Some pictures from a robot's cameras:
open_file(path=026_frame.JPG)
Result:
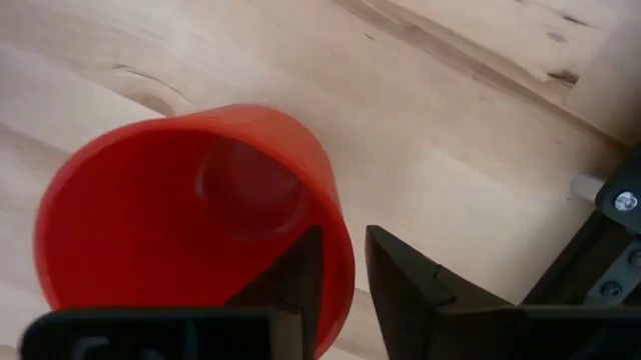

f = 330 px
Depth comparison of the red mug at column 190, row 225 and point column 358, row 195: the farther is point column 358, row 195.
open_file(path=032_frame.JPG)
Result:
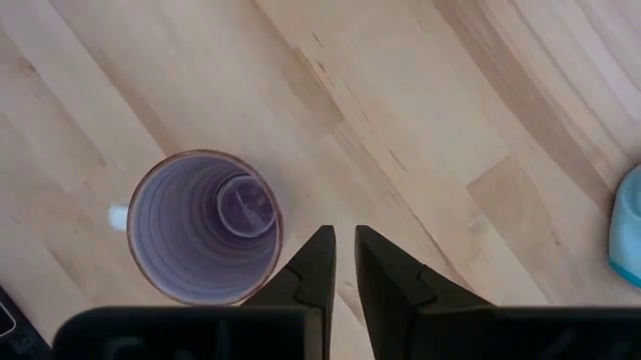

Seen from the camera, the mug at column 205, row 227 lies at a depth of 25 centimeters.
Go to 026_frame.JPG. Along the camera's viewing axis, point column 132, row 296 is 11 centimeters out.
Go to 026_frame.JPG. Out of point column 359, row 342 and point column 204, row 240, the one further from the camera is point column 359, row 342.
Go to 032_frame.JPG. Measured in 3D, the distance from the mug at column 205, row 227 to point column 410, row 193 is 17 centimeters.
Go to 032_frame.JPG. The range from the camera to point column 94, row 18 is 27 centimeters.
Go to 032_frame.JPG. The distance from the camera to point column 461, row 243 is 27 centimeters.
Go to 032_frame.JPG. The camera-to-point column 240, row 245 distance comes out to 26 centimeters.
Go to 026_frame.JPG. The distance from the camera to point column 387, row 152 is 17 centimeters.
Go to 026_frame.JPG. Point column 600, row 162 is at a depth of 17 centimeters.
